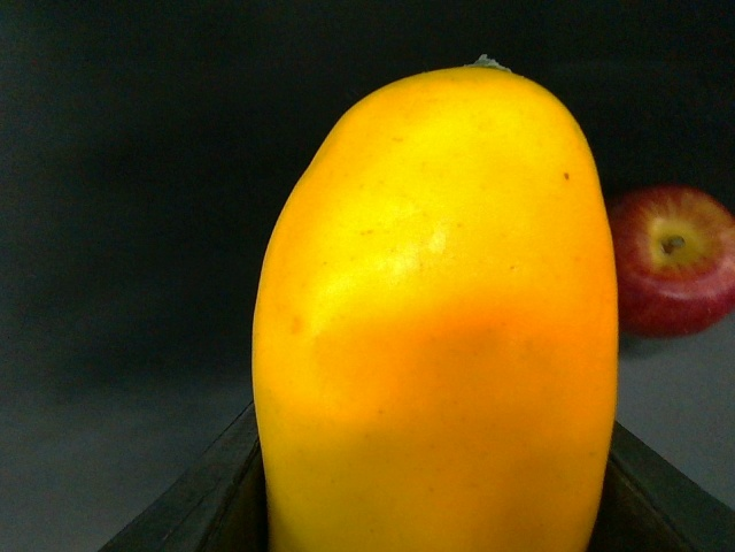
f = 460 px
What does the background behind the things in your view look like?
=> It is a plain, dark grey to black background.
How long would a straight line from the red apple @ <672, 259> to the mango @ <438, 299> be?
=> ~17.6 centimetres
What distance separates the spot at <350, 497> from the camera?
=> ~6.2 centimetres
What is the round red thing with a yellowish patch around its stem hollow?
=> It is an apple.
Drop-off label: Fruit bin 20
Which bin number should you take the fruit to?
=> The fruit should go to bin 20.
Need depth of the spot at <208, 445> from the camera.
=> ~7.4 centimetres
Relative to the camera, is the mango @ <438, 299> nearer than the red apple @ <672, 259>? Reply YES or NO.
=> YES
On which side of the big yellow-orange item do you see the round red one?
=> On its right side.
